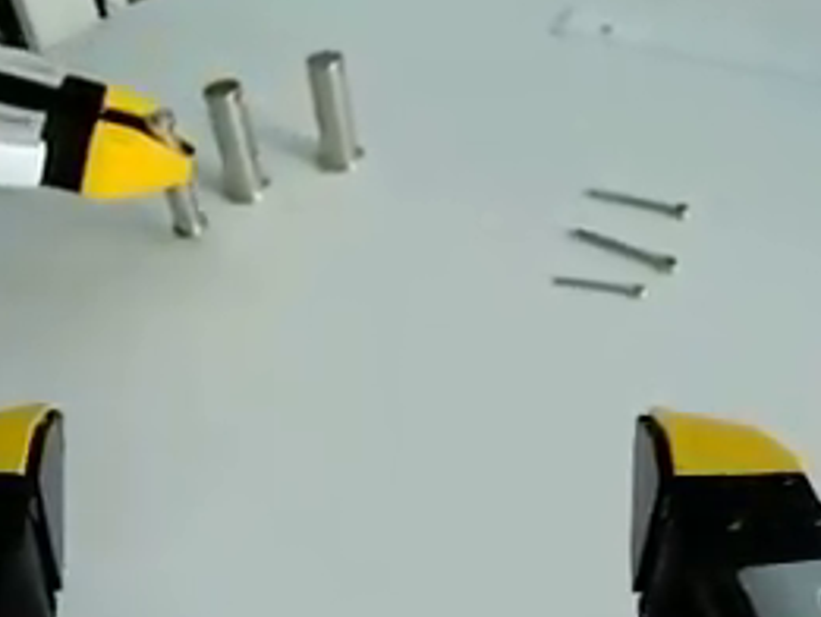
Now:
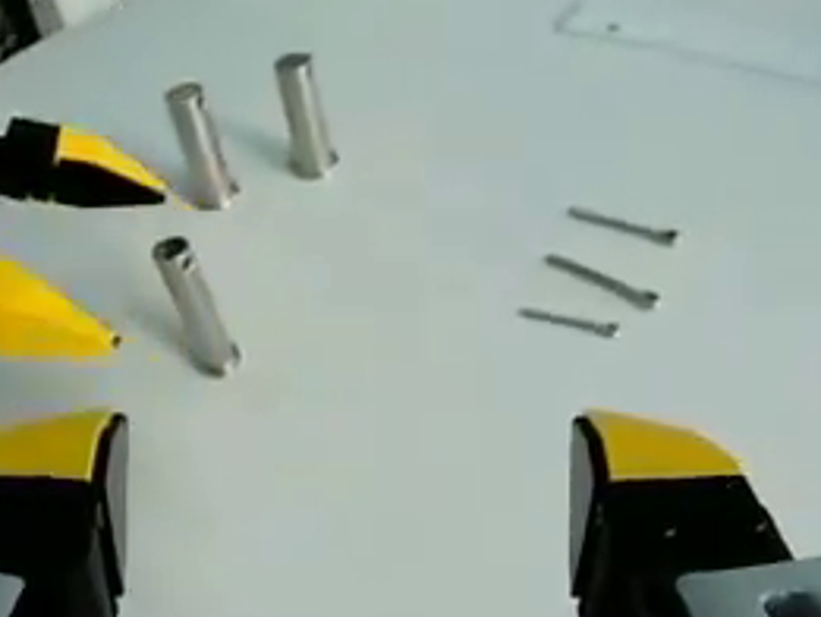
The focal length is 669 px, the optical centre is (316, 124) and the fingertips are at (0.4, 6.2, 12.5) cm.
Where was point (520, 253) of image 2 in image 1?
[545, 229]
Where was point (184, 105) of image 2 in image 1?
[221, 101]
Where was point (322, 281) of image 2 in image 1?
[359, 262]
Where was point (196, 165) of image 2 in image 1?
[231, 160]
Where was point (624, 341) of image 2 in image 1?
[650, 301]
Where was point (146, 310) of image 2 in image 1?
[182, 292]
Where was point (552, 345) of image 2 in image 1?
[579, 307]
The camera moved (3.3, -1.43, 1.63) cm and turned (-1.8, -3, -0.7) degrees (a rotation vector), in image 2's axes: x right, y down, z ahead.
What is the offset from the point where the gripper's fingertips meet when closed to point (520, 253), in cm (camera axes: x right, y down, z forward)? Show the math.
In image 1: (545, 229)
Lens distortion: small
With the camera's turn undone = (545, 229) rotated by (1.8, 3, 0.7) degrees = (583, 212)
Shift in x = 583 − 520 = 63 px
Pixels from centre = 583 − 316 = 267 px
Depth = (focal length × move right − pixels from centre × move ahead) ÷ shift = (669 × 3.3 − 267 × 1.63) ÷ 63 = (2207.7 − 435.21) ÷ 63 = 1772.49 ÷ 63 = 28.1 cm
Right of the camera ≈ 8.9 cm
Down from the camera ≈ 5.7 cm
From the fingertips = (right, down, depth) − fingertips = (8.9, 5.7, 28.1) − (0.4, 6.2, 12.5) = (8.5, -0.5, 15.6) cm
Between the fingers? no
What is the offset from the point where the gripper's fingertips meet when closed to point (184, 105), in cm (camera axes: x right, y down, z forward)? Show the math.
In image 1: (221, 101)
Lens distortion: small
With the camera's turn undone = (221, 101) rotated by (1.8, 3, 0.7) degrees = (257, 79)
Shift in x = 257 − 184 = 73 px
Pixels from centre = 257 − 316 = -59 px
Depth = (focal length × move right − pixels from centre × move ahead) ÷ shift = (669 × 3.3 − (-59) × 1.63) ÷ 73 = (2207.7 − (-96.17)) ÷ 73 = 2303.87 ÷ 73 = 31.6 cm
Right of the camera ≈ -6.4 cm
Down from the camera ≈ -0.9 cm
From the fingertips = (right, down, depth) − fingertips = (-6.4, -0.9, 31.6) − (0.4, 6.2, 12.5) = (-6.8, -7.1, 19.1) cm
Between the fingers? no
